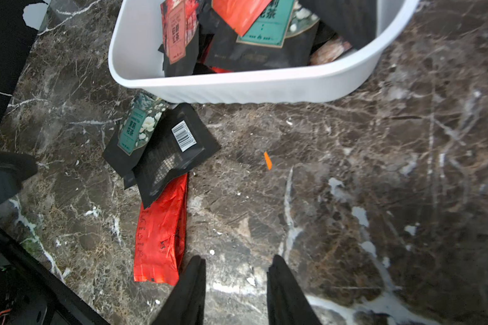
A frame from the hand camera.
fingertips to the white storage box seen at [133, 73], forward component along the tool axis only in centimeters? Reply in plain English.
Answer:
Estimated 15.7 centimetres.
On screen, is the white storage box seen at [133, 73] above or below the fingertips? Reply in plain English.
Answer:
The white storage box seen at [133, 73] appears above the fingertips in the image.
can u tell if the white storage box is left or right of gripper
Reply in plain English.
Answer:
Left.
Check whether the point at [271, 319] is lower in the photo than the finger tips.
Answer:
Yes.
